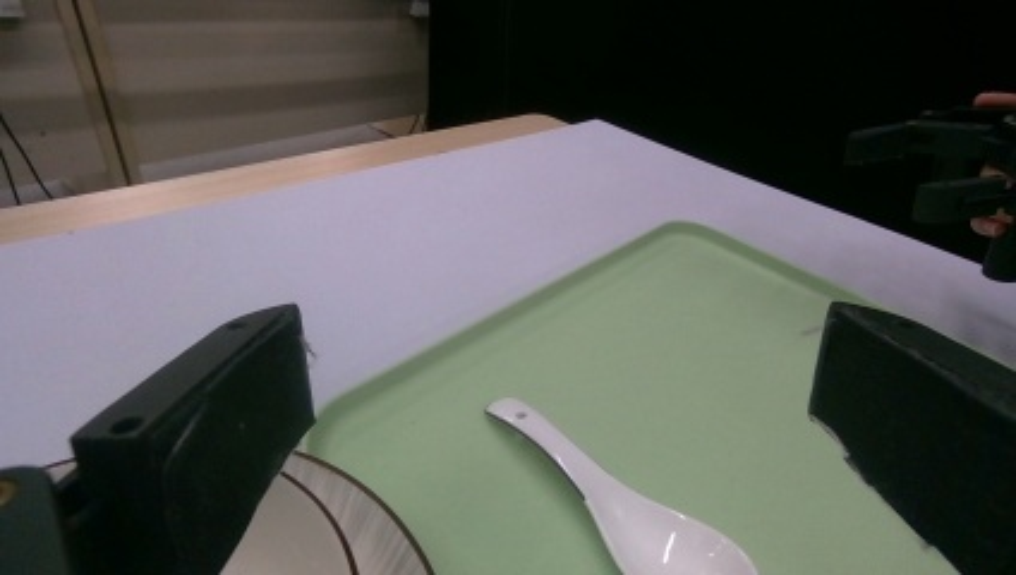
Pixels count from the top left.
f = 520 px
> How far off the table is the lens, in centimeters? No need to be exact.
20 centimeters
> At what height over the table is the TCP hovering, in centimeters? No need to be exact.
13 centimeters
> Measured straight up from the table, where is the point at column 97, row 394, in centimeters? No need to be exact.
0 centimeters
